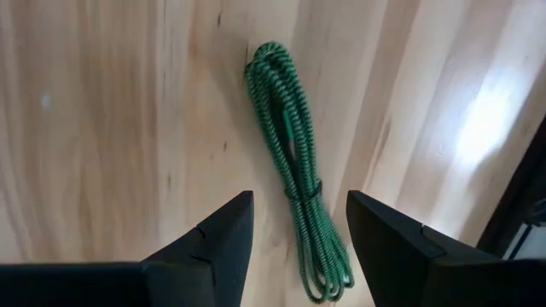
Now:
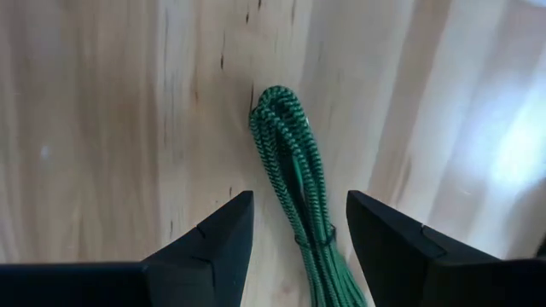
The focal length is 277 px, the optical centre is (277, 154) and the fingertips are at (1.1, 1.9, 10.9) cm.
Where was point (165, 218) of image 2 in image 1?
[163, 172]
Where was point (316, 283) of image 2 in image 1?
[303, 235]
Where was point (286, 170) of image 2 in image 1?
[278, 122]
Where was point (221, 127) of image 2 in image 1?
[217, 82]
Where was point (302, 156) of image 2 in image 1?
[293, 108]
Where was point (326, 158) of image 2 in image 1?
[314, 111]
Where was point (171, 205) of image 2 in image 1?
[169, 160]
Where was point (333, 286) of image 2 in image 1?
[320, 239]
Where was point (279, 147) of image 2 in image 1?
[272, 98]
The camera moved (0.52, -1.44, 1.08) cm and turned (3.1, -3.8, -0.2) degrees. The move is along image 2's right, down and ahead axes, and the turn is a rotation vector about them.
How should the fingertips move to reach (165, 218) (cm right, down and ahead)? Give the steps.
Same point in image 1: (163, 172)
Lens distortion: small
Corrected for the turn = (163, 172) rotated by (-3.1, 3.8, 0.2) degrees = (183, 186)
Shift in y = 186 - 218 = -32 px
Pixels from centre = 186 - 154 = 32 px
Depth = (focal length × move down - pixels from centre × move ahead) / shift = (277 × (-1.44) - 32 × 1.08) / (-32) = (-398.88 - 34.56) / (-32) = -433.44 / (-32) = 13.5 cm
Right of the camera = (x - centre x) × depth / focal length = (165 - 277) × 13.5 / 277 = -5.5 cm
Down from the camera = (y - centre y) × depth / focal length = (218 - 154) × 13.5 / 277 = 3.1 cm
Offset = (right, down, depth) - fingertips = (-5.5, 3.1, 13.5) - (1.1, 1.9, 10.9) = (-6.6, 1.2, 2.6) cm
Between the fingers? no
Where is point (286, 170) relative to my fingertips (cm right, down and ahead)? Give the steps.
Same point in image 1: (278, 122)
Lens distortion: small
Corrected for the turn = (278, 122) rotated by (-3.1, 3.8, 0.2) degrees = (296, 137)
Shift in y = 137 - 170 = -33 px
Pixels from centre = 137 - 154 = -17 px
Depth = (focal length × move down - pixels from centre × move ahead) / shift = (277 × (-1.44) - (-17) × 1.08) / (-33) = (-398.88 - (-18.36)) / (-33) = -380.52 / (-33) = 11.5 cm
Right of the camera = (x - centre x) × depth / focal length = (286 - 277) × 11.5 / 277 = 0.4 cm
Down from the camera = (y - centre y) × depth / focal length = (170 - 154) × 11.5 / 277 = 0.7 cm
Offset = (right, down, depth) - fingertips = (0.4, 0.7, 11.5) - (1.1, 1.9, 10.9) = (-0.7, -1.2, 0.6) cm
Between the fingers? maybe
